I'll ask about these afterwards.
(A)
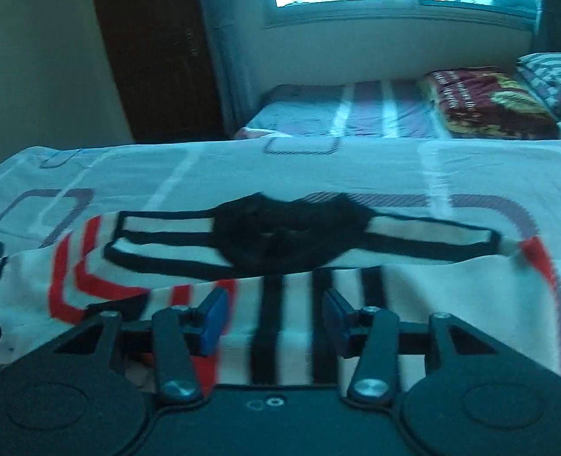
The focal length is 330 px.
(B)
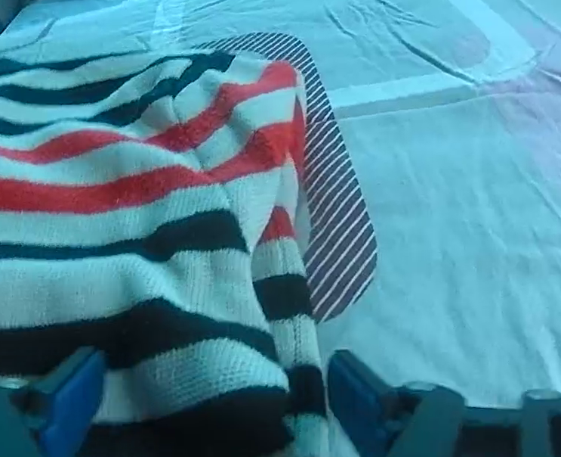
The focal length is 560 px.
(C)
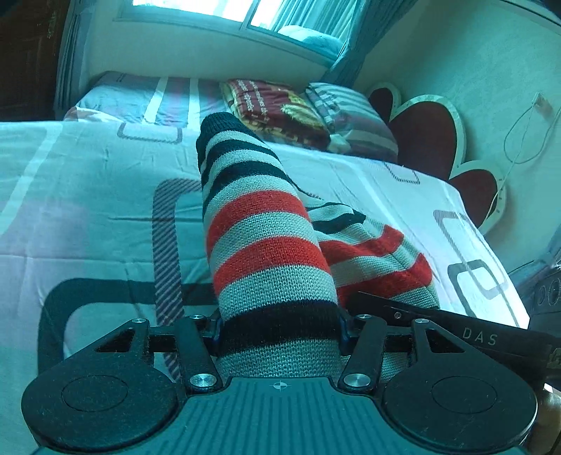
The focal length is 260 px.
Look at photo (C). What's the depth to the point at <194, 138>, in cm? The point at <194, 138> sits about 37.5 centimeters away.
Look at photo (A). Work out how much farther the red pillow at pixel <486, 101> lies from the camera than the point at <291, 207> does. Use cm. by 63.2 centimeters
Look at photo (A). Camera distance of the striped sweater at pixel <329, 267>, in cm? I'd estimate 25.7 centimeters.
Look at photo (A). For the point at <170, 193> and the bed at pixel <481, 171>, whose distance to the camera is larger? I'd go with the point at <170, 193>.
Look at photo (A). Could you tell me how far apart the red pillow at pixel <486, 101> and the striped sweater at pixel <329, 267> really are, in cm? Roughly 111.9 centimeters in a straight line.
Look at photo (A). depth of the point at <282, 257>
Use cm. It's roughly 27.4 centimeters from the lens.
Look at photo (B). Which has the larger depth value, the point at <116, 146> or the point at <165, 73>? I think the point at <165, 73>.
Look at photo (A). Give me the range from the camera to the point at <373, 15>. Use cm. 141.2 centimeters from the camera.
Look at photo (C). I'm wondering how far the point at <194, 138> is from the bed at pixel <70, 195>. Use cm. Approximately 21.8 centimeters.
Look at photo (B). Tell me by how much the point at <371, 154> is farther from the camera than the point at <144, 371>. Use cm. The point at <371, 154> is farther by 11.5 centimeters.
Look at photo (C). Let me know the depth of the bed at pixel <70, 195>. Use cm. I'd estimate 21.6 centimeters.
